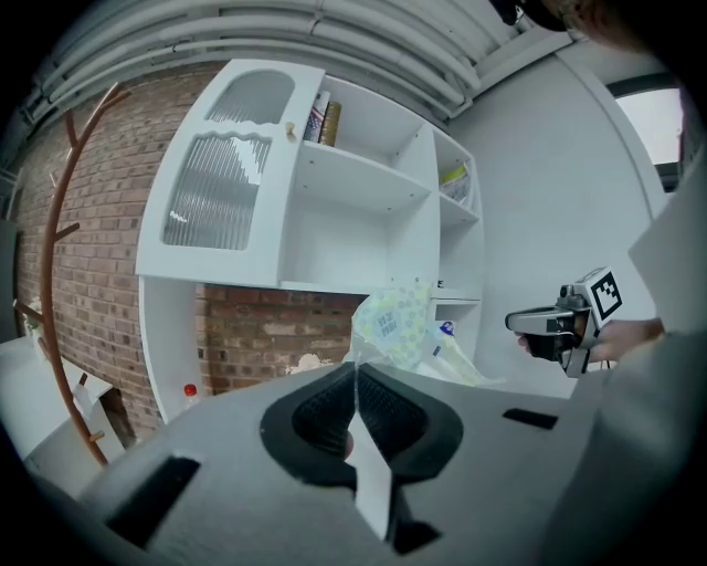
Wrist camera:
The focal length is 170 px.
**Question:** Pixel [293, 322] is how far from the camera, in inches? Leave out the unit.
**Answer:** 23.6

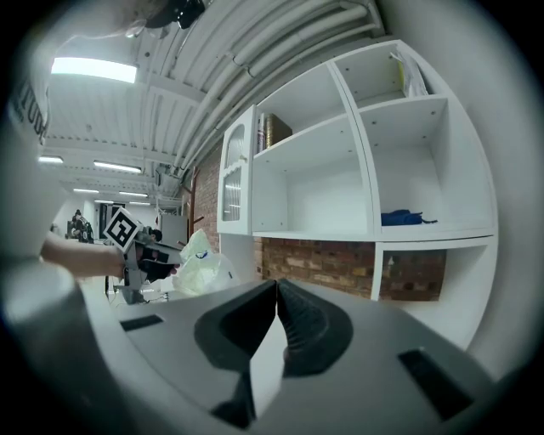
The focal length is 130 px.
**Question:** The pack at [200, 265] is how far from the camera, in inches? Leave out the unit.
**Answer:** 7.8

